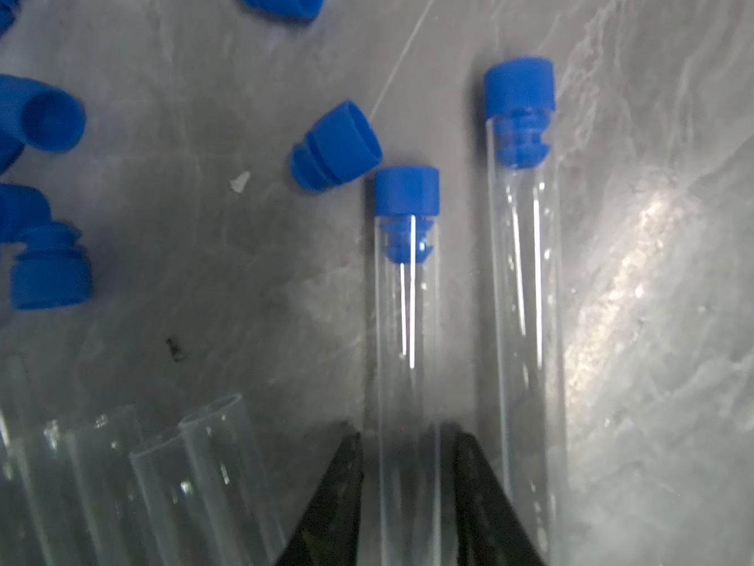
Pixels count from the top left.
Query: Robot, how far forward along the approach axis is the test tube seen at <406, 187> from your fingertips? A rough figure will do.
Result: around 0.02 m
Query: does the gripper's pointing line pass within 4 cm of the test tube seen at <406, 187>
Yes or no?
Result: no
